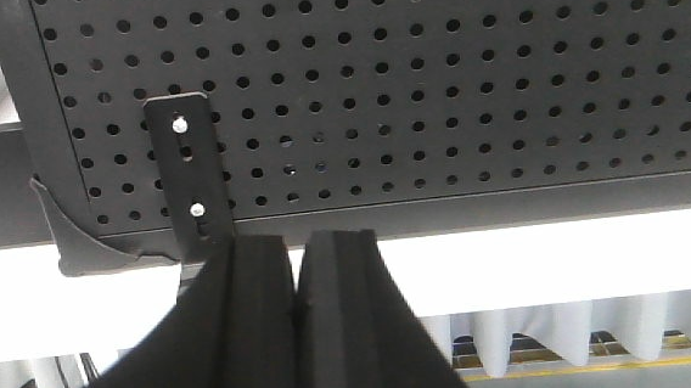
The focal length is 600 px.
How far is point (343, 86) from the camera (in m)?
0.278
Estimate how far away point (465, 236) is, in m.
0.312
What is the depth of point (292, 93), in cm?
27.8
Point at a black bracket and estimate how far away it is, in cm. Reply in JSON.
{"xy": [183, 134], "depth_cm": 28.1}
